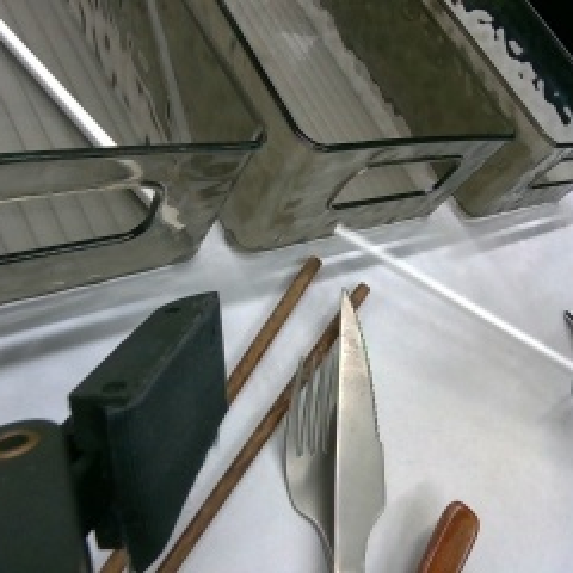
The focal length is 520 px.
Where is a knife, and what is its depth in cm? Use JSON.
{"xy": [356, 442], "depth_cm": 20.8}
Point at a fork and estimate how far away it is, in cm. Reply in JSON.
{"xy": [306, 447], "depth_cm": 20.5}
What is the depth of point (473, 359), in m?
0.29
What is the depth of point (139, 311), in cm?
20.3
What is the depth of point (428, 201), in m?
0.31
